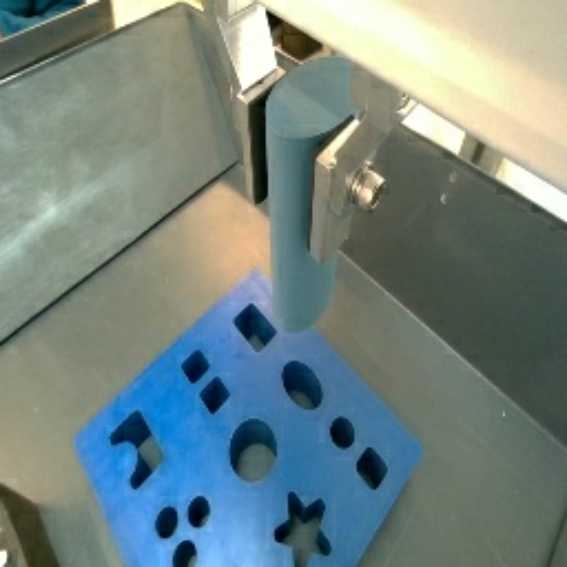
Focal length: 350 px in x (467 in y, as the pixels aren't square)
- the peg seen at (295, 233) distance from lens (cm): 14
- nearest to cam (pixel (401, 388)|pixel (63, 182)): pixel (401, 388)
- pixel (191, 218) distance from viewpoint (cm): 52
- camera-to-pixel (165, 490) distance (cm): 29
- extra camera distance pixel (87, 63) compared to pixel (313, 193) (cm): 35
- camera range to pixel (428, 359) (cm): 40
